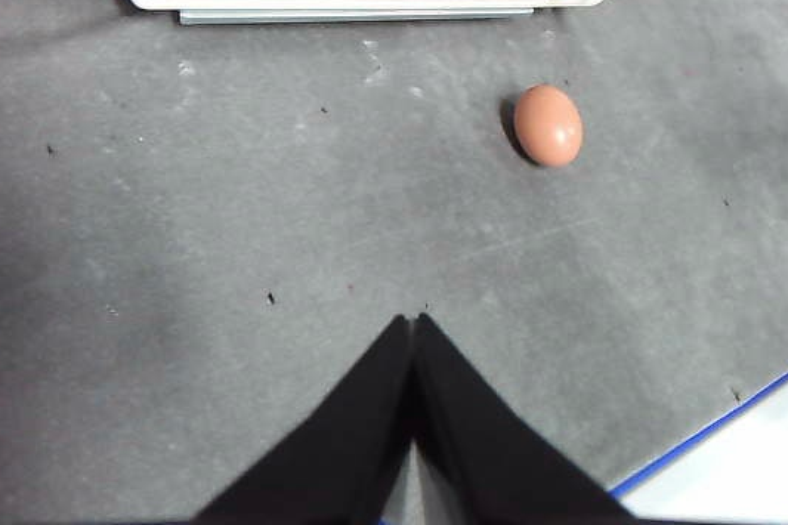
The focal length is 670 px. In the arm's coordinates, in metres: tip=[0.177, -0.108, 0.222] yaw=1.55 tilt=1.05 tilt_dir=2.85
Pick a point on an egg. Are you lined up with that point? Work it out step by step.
Egg: pixel (549, 124)
Where the gripper would land if it went straight down: (203, 516)
Error right in the image ≈ 0.179 m
Error up in the image ≈ 0.242 m
Image right, in the arm's axes = (cos(yaw), sin(yaw)) = (cos(1.55), sin(1.55)) = (0.021, 1.000)
Image up, in the arm's axes = (-sin(yaw), cos(yaw)) = (-1.000, 0.021)
Move = error right × image right + error up × image up = 0.179 × (0.021, 1.000) + 0.242 × (-1.000, 0.021) = (-0.238, 0.184) m
Goal = tip + move = (0.177, -0.108) + (-0.238, 0.184) = (-0.061, 0.076) m
Length of the move = √((-0.238)² + 0.184²) = 0.301 m
Lined up (within 0.02 m)? 0.301 ≥ 0.02, so no
